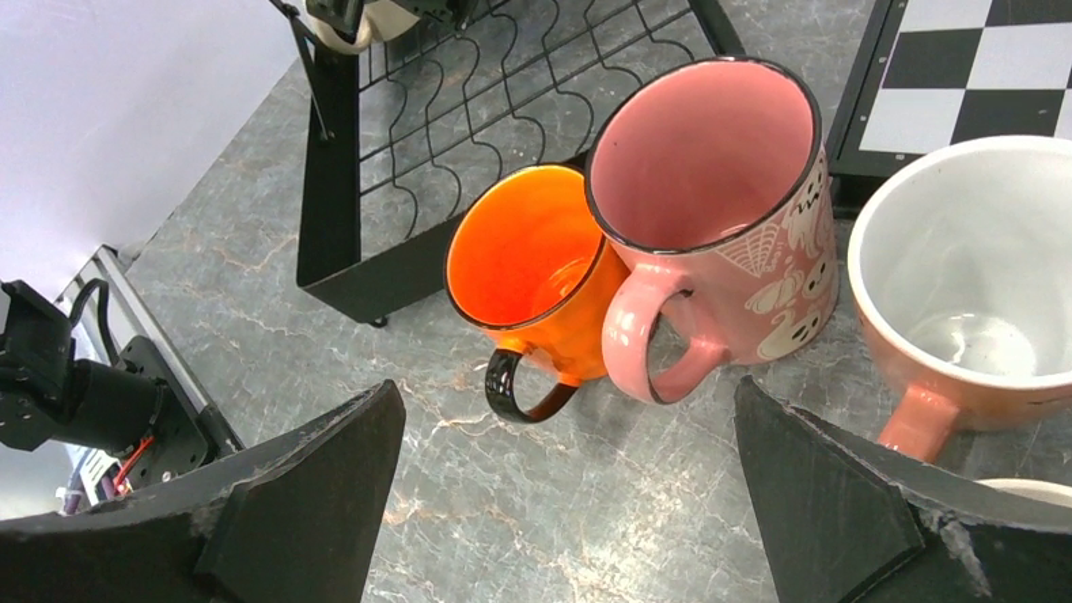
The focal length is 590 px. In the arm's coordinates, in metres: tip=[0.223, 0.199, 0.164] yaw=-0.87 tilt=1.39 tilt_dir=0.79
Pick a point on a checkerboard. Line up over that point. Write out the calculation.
Checkerboard: at (973, 68)
Where the gripper would land: (708, 503)
Error right in the picture ≈ 0.151 m
Error up in the picture ≈ 0.172 m
Picture right, in the arm's axes = (cos(yaw), sin(yaw)) = (cos(-0.87), sin(-0.87)) = (0.645, -0.764)
Picture up, in the arm's axes = (-sin(yaw), cos(yaw)) = (0.764, 0.645)
Move = error right * picture right + error up * picture up = 0.151 * (0.645, -0.764) + 0.172 * (0.764, 0.645) = (0.229, -0.004) m
Goal = tip + move = (0.223, 0.199) + (0.229, -0.004) = (0.452, 0.195) m
Distance to move = sqrt(0.229^2 + (-0.004)^2) = 0.229 m
Lined up already (within 0.02 m)? 0.229 >= 0.02, so no
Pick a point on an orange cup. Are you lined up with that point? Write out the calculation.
Orange cup: at (534, 268)
Where the gripper would land: (708, 503)
Error right in the picture ≈ -0.074 m
Error up in the picture ≈ 0.126 m
Picture right, in the arm's axes = (cos(yaw), sin(yaw)) = (cos(-0.87), sin(-0.87)) = (0.645, -0.764)
Picture up, in the arm's axes = (-sin(yaw), cos(yaw)) = (0.764, 0.645)
Move = error right * picture right + error up * picture up = -0.074 * (0.645, -0.764) + 0.126 * (0.764, 0.645) = (0.049, 0.138) m
Goal = tip + move = (0.223, 0.199) + (0.049, 0.138) = (0.272, 0.337) m
Distance to move = sqrt(0.049^2 + 0.138^2) = 0.146 m
Lined up (within 0.02 m)? 0.146 >= 0.02, so no
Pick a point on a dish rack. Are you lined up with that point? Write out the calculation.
Dish rack: at (481, 101)
Where the gripper would land: (708, 503)
Error right in the picture ≈ -0.146 m
Error up in the picture ≈ 0.326 m
Picture right, in the arm's axes = (cos(yaw), sin(yaw)) = (cos(-0.87), sin(-0.87)) = (0.645, -0.764)
Picture up, in the arm's axes = (-sin(yaw), cos(yaw)) = (0.764, 0.645)
Move = error right * picture right + error up * picture up = -0.146 * (0.645, -0.764) + 0.326 * (0.764, 0.645) = (0.155, 0.322) m
Goal = tip + move = (0.223, 0.199) + (0.155, 0.322) = (0.378, 0.521) m
Distance to move = sqrt(0.155^2 + 0.322^2) = 0.357 m
Lined up (within 0.02 m)? 0.357 >= 0.02, so no
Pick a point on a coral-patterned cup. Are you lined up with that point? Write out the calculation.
Coral-patterned cup: at (1002, 241)
Where the gripper would land: (708, 503)
Error right in the picture ≈ 0.129 m
Error up in the picture ≈ 0.071 m
Picture right, in the arm's axes = (cos(yaw), sin(yaw)) = (cos(-0.87), sin(-0.87)) = (0.645, -0.764)
Picture up, in the arm's axes = (-sin(yaw), cos(yaw)) = (0.764, 0.645)
Move = error right * picture right + error up * picture up = 0.129 * (0.645, -0.764) + 0.071 * (0.764, 0.645) = (0.137, -0.053) m
Goal = tip + move = (0.223, 0.199) + (0.137, -0.053) = (0.360, 0.146) m
Distance to move = sqrt(0.137^2 + (-0.053)^2) = 0.147 m
Lined up (within 0.02 m)? 0.147 >= 0.02, so no
